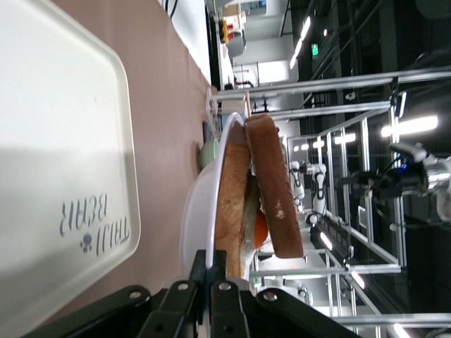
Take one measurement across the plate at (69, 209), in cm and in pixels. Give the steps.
True size ~ 27.3 cm
Edge pixels: (70, 17), (70, 300)
Size in pixels = 300 - 17 = 283 px
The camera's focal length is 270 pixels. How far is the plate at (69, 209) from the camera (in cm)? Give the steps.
Distance = focal length * true size / size in pixels = 270 * 27.3 / 283 = 26.0 cm
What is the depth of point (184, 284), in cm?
11.9
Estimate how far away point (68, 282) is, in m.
0.251
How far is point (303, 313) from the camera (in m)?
0.098
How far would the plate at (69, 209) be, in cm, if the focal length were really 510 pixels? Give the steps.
Distance = focal length * true size / size in pixels = 510 * 27.3 / 283 = 49.2 cm
